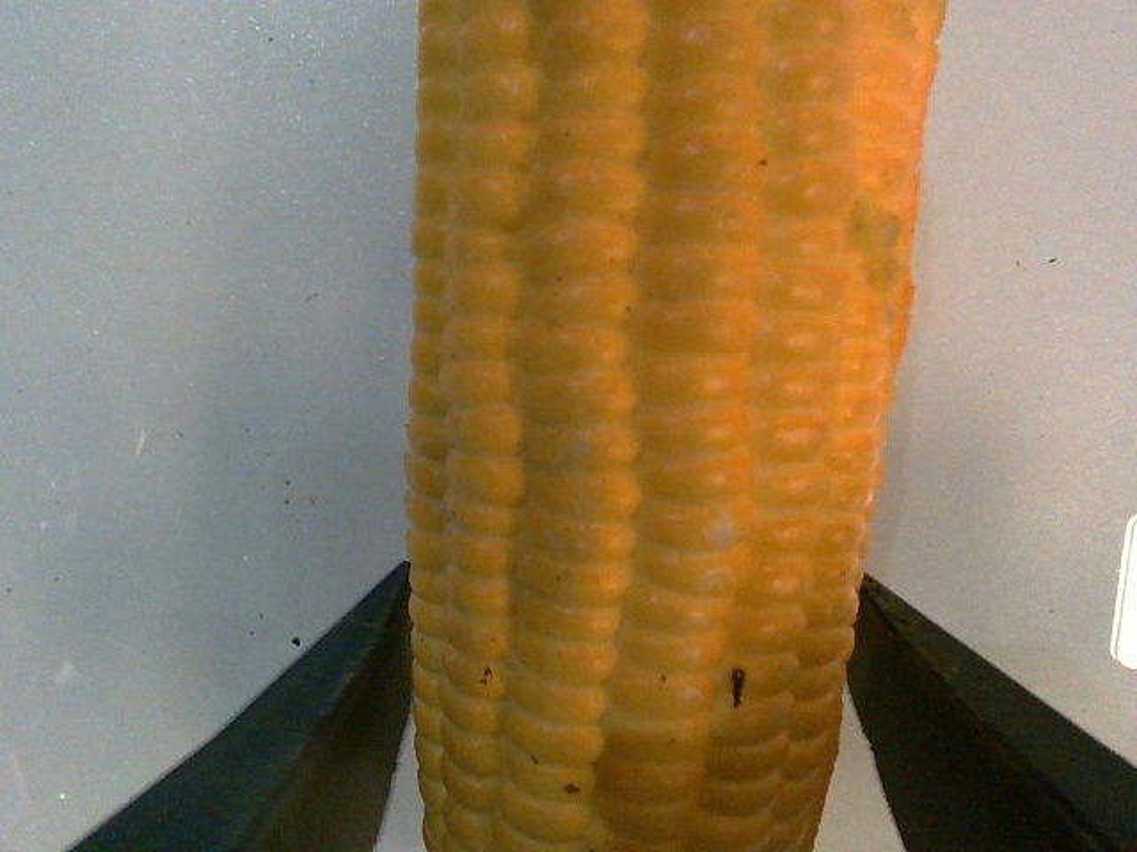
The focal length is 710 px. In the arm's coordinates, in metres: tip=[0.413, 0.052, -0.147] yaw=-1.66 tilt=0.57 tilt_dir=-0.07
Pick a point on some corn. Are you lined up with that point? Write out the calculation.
Corn: at (659, 428)
Spot straight below the gripper: (624, 592)
Error right in the picture ≈ -0.001 m
Error up in the picture ≈ 0.021 m
Picture right, in the arm's axes = (cos(yaw), sin(yaw)) = (cos(-1.66), sin(-1.66)) = (-0.089, -0.996)
Picture up, in the arm's axes = (-sin(yaw), cos(yaw)) = (0.996, -0.089)
Move = error right × picture right + error up × picture up = -0.001 × (-0.089, -0.996) + 0.021 × (0.996, -0.089) = (0.021, -0.001) m
Goal = tip + move = (0.413, 0.052) + (0.021, -0.001) = (0.434, 0.051) m
Distance to move = √(0.021² + (-0.001)²) = 0.021 m
Lined up (within 0.02 m)? 0.021 ≥ 0.02, so no
